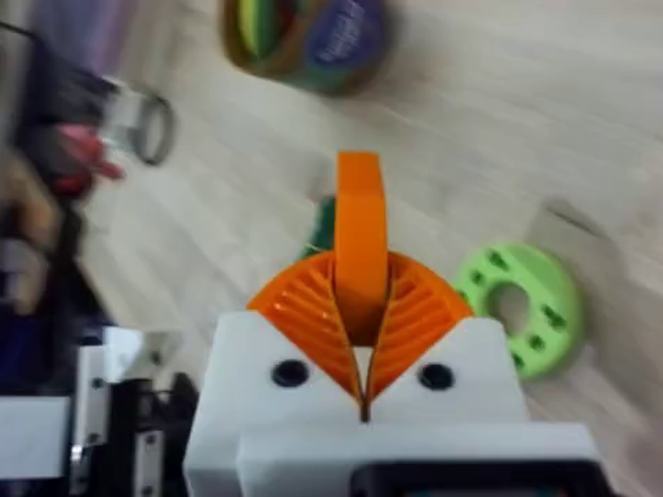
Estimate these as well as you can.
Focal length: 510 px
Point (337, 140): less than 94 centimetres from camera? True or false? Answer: True
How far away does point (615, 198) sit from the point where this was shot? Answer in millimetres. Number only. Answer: 314
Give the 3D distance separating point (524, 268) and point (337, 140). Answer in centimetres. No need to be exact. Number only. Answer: 24
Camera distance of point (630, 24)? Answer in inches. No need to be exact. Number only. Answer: 13
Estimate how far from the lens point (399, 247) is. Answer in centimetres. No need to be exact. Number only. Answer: 43
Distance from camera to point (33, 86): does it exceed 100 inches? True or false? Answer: False
